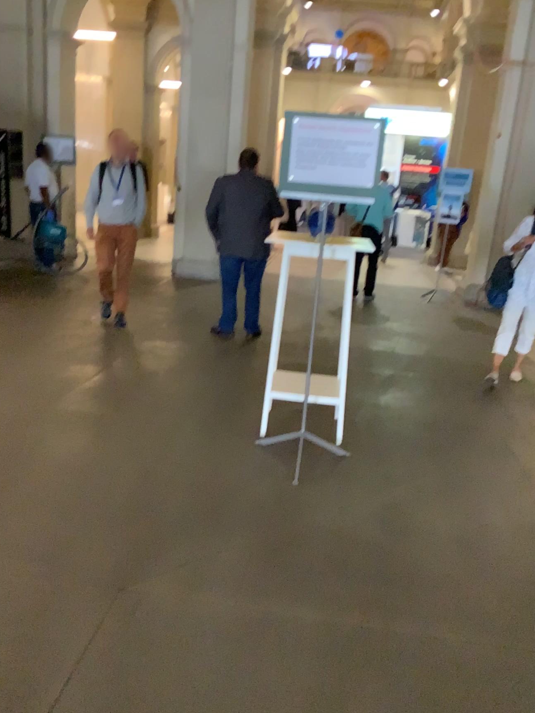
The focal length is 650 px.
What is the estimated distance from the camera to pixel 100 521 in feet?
9.26

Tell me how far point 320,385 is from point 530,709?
2362 mm

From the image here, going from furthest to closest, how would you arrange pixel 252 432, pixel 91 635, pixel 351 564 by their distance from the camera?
pixel 252 432, pixel 351 564, pixel 91 635

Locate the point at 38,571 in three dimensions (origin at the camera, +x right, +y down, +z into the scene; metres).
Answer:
(-0.86, 0.81, 2.45)

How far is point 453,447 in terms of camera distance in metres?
3.99

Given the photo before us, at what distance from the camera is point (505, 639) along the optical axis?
90.4 inches

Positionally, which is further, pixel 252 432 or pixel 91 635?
pixel 252 432

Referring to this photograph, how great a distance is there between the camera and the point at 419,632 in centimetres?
228

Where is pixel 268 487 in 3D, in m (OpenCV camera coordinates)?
(0.00, 0.66, 3.27)

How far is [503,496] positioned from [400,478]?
527 millimetres

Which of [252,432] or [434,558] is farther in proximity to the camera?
[252,432]

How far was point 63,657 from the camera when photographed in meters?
2.04

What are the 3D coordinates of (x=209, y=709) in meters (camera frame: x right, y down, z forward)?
(-0.17, 1.02, 1.88)

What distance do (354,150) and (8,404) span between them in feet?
8.32

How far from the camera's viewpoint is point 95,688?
1.92 meters

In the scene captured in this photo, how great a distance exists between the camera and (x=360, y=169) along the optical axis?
322cm

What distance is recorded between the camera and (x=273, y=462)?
3.56 metres

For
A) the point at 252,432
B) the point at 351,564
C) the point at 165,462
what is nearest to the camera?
the point at 351,564

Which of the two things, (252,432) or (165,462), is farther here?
(252,432)

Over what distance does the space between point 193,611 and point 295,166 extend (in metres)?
2.11

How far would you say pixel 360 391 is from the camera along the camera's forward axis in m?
4.90

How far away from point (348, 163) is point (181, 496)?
1.81 metres

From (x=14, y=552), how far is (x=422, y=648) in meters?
1.57
